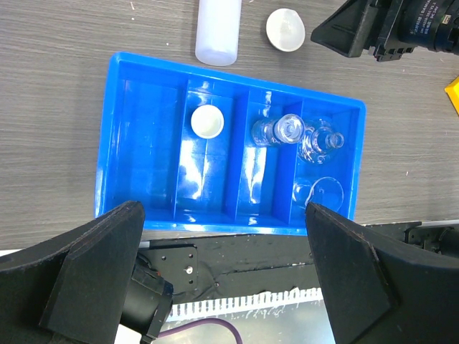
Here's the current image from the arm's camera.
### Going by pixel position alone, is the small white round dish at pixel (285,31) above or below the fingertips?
above

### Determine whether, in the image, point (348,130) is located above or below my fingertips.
above

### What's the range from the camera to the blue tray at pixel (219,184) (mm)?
433 millimeters

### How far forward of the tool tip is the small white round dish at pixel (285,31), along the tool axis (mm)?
366 millimeters

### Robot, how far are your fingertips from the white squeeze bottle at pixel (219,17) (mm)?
317 millimeters

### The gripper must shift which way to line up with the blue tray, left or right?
left

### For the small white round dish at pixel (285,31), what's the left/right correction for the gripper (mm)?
right: 93 millimeters

